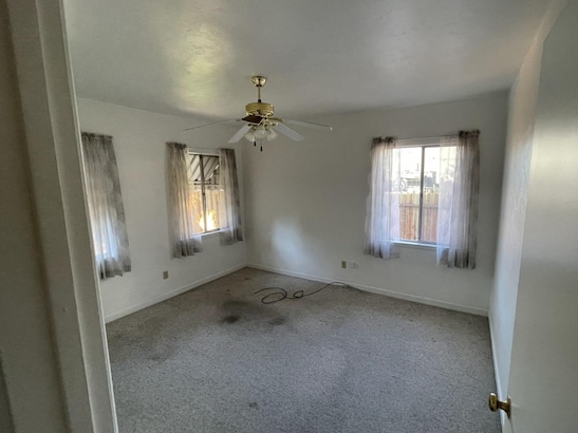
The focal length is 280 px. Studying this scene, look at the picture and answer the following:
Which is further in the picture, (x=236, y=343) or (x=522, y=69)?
(x=236, y=343)

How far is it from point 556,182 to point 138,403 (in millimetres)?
2715

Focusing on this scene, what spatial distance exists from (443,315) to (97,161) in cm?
421

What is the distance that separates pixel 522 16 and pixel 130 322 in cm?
425

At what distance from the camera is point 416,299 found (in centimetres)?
350

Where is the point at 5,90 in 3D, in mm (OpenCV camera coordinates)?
(-304, -137, 327)

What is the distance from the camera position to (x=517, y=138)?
195 centimetres

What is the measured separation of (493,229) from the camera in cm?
290

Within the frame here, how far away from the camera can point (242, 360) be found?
256 centimetres

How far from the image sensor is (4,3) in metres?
0.32

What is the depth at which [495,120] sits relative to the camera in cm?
276

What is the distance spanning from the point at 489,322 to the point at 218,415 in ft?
9.19

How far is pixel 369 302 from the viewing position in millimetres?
3573

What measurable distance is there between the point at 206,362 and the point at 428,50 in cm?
300

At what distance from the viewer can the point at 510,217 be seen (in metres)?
2.04

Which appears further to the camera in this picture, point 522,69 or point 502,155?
point 502,155

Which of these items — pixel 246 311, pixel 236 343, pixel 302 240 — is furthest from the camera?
pixel 302 240

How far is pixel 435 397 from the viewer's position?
200cm

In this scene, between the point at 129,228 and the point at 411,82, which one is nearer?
the point at 411,82

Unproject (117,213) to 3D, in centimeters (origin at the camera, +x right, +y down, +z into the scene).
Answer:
(-193, -3, 335)

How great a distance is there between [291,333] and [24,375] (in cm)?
285

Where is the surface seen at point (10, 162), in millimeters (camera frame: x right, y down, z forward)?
(-308, -60, 335)

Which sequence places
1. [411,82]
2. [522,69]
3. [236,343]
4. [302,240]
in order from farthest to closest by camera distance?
[302,240]
[236,343]
[411,82]
[522,69]
